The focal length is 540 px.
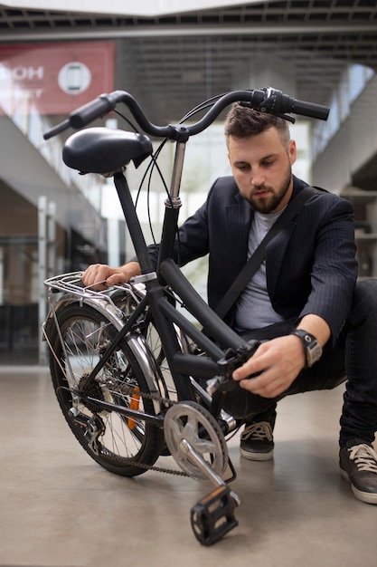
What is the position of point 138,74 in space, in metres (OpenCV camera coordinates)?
(-0.38, -1.59, 4.09)

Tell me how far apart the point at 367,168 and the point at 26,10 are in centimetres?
277

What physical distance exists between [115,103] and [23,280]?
3996mm

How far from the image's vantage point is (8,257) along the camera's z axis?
469 cm

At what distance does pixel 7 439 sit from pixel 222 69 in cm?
327

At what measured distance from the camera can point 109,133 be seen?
1.14 meters

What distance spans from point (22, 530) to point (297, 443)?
3.41ft

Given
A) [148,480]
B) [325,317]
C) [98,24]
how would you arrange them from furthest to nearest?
[98,24] > [148,480] > [325,317]

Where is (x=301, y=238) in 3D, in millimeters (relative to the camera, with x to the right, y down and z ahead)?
(295, -117, 1400)

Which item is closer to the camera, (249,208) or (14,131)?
(249,208)

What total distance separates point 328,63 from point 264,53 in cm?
49

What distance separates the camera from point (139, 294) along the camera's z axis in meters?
1.35

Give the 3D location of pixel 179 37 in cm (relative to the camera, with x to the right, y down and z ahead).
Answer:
(-7, -189, 412)

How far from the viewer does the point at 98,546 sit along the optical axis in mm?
1049

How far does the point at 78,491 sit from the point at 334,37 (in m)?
3.89

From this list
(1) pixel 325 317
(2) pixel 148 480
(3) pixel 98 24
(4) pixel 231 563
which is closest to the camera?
(4) pixel 231 563

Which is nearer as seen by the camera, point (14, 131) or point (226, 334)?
point (226, 334)

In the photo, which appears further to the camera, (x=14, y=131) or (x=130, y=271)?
(x=14, y=131)

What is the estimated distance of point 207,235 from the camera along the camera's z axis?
162cm

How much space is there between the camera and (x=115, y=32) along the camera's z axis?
4.10 meters

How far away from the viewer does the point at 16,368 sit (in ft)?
13.3

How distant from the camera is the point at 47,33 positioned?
4.08m

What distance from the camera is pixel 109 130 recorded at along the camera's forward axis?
115 cm
